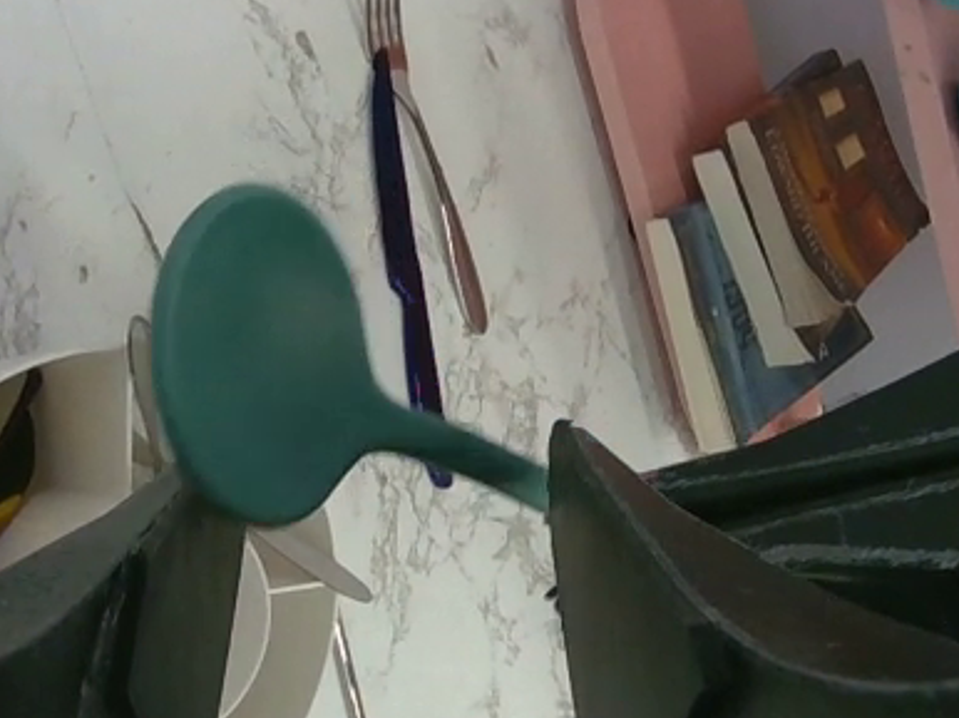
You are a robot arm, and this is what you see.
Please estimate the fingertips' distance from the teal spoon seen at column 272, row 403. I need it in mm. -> roughly 34 mm
